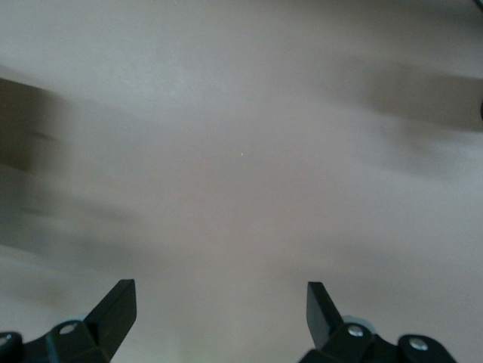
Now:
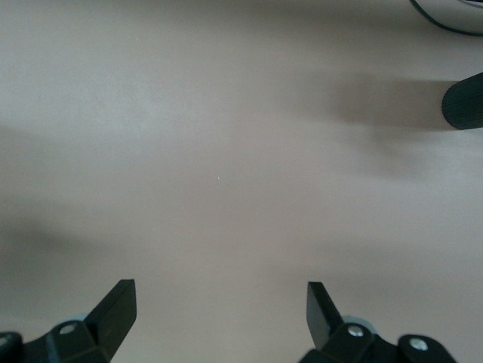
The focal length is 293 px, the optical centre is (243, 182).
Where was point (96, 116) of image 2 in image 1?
[127, 78]
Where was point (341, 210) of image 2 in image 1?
[360, 200]
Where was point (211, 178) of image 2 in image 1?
[235, 153]
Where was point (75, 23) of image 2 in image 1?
out of view
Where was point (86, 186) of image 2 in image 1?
[111, 147]
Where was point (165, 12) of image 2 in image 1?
out of view
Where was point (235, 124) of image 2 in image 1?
[265, 101]
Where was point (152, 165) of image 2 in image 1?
[178, 134]
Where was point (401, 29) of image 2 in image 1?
[452, 18]
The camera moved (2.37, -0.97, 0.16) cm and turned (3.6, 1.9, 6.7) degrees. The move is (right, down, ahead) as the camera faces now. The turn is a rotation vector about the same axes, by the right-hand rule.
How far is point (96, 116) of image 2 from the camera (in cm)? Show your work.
Same point in image 1: (127, 78)
Lens distortion: small
With the camera's turn undone = (127, 78) rotated by (-3.6, -1.9, -6.7) degrees = (108, 112)
Disparity in x = 108 - 96 = 12 px
Pixels from centre = 108 - 243 = -135 px
Depth = (focal length × move right - pixels from centre × move ahead) / disparity = (293 × 2.37 - (-135) × 0.16) / 12 = (694.41 - (-21.6)) / 12 = 716.01 / 12 = 59.7 cm
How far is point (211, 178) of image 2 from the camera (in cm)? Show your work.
Same point in image 1: (235, 153)
Lens distortion: small
With the camera's turn undone = (235, 153) rotated by (-3.6, -1.9, -6.7) degrees = (223, 173)
Disparity in x = 223 - 211 = 12 px
Pixels from centre = 223 - 243 = -20 px
Depth = (focal length × move right - pixels from centre × move ahead) / disparity = (293 × 2.37 - (-20) × 0.16) / 12 = (694.41 - (-3.2)) / 12 = 697.61 / 12 = 58.1 cm
